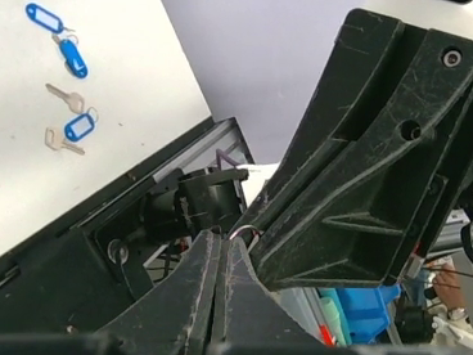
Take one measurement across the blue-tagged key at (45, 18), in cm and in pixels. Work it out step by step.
True span: about 4.6 cm
Edges: (26, 8), (63, 28)
Apparent span = sqrt((63 - 26)^2 + (28 - 8)^2) = 42 px
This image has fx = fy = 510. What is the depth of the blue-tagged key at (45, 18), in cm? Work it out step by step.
Distance = focal length * true span / apparent span = 510 * 4.6 / 42 = 55.9 cm
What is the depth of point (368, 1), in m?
0.221
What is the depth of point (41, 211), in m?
0.512
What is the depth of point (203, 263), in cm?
11.6
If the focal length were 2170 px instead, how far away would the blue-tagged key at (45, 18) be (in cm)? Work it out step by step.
Distance = focal length * true span / apparent span = 2170 * 4.6 / 42 = 237.7 cm
